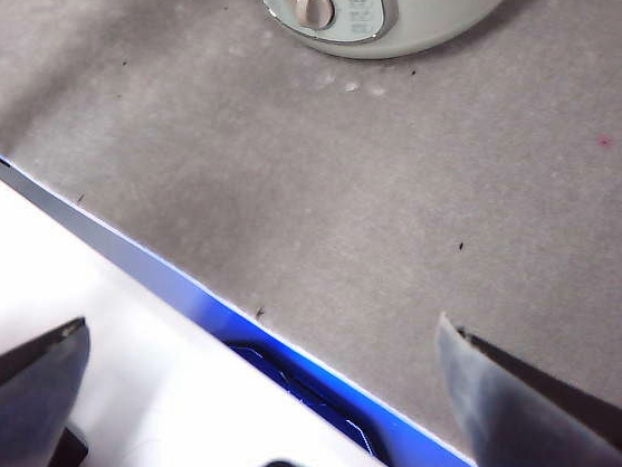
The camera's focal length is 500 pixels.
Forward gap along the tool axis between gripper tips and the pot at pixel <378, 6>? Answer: The pot at pixel <378, 6>: 0.286 m.
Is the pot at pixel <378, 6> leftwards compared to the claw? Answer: Nope.
